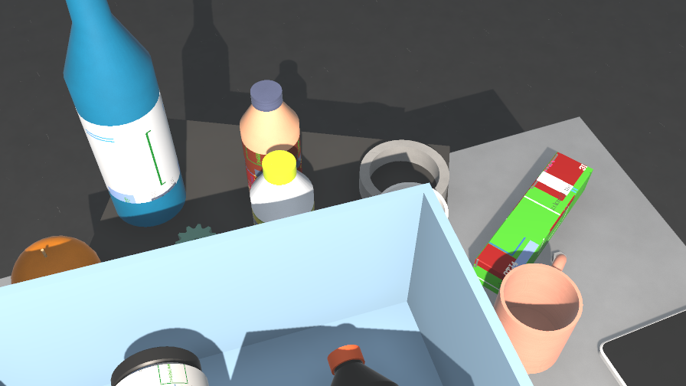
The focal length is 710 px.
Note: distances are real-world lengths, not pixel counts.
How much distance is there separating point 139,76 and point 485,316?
35.2 cm

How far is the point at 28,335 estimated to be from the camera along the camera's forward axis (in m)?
0.536

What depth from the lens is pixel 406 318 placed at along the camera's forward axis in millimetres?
671

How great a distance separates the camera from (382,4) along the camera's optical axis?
2.085m

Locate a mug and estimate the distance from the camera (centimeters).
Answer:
(539, 309), 67.3 centimeters

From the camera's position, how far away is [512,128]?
5.794 ft

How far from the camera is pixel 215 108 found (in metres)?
1.802

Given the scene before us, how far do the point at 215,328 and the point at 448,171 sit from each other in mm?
304

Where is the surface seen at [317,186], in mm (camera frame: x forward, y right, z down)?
(778, -28, -7)

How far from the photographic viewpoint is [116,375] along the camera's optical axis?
0.535 metres

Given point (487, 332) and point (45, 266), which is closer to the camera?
point (487, 332)

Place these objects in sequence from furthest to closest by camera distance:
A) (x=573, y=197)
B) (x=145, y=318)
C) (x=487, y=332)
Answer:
1. (x=573, y=197)
2. (x=145, y=318)
3. (x=487, y=332)

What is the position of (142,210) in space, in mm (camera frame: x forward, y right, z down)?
(720, -205, 18)

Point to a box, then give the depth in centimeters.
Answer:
[532,220], 70.5 centimeters

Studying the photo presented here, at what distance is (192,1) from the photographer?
2087 millimetres

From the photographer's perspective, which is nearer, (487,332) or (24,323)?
(487,332)

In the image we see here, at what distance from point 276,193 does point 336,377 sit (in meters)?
0.167

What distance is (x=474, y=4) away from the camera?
6.854ft

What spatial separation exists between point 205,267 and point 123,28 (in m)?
0.219
